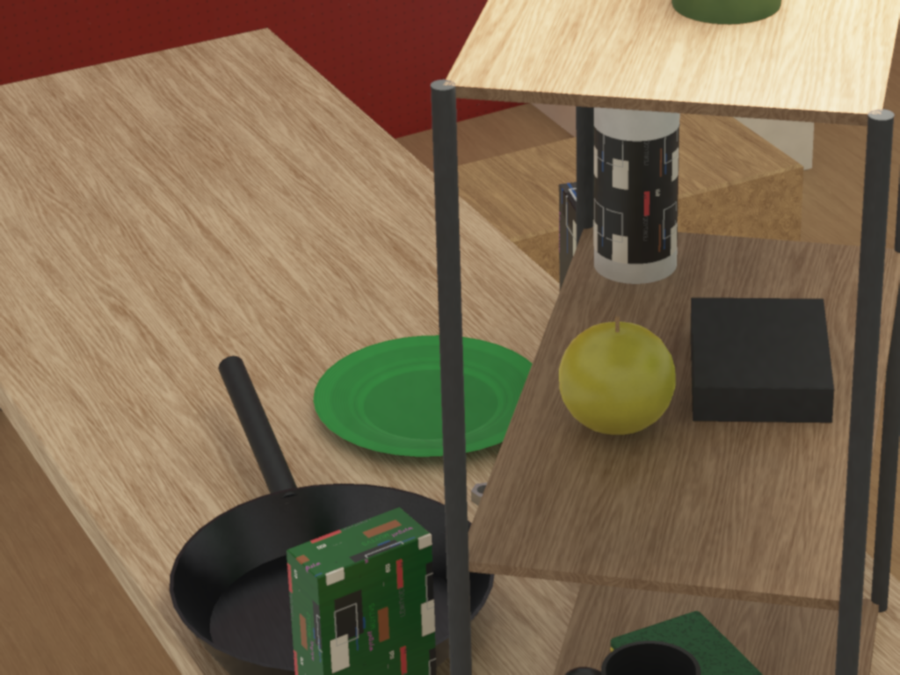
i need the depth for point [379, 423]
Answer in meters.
Approximately 2.16 m.
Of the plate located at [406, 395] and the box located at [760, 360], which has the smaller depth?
The box.
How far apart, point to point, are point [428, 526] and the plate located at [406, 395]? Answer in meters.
Approximately 0.24 m.
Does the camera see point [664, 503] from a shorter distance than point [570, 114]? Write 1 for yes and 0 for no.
1
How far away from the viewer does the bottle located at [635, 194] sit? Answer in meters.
Approximately 1.71 m.
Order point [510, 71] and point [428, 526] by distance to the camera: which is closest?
Point [510, 71].
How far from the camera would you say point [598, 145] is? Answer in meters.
Approximately 1.71 m.
